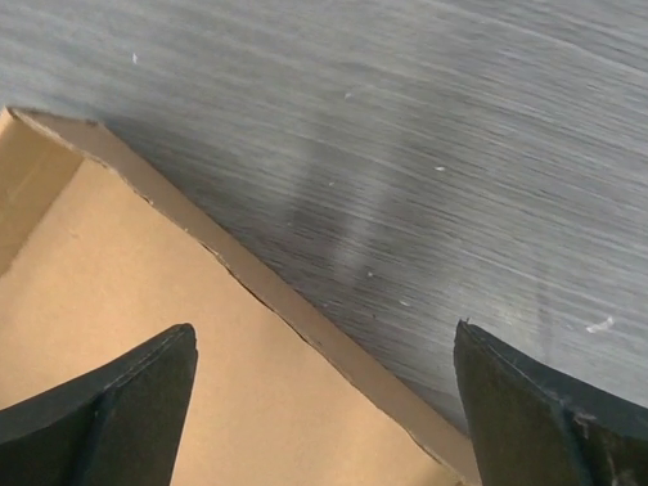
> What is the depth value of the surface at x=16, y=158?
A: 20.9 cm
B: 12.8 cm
A
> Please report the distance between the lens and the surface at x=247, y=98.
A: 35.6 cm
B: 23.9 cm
B
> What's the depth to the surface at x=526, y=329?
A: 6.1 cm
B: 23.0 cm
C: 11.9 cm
B
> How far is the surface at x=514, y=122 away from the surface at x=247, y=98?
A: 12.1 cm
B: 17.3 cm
A
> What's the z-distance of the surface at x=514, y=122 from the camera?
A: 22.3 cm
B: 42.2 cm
A
